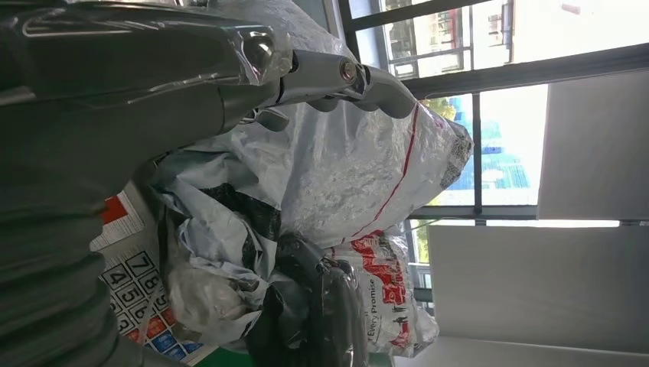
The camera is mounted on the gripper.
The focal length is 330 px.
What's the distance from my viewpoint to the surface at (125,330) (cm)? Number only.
17.9
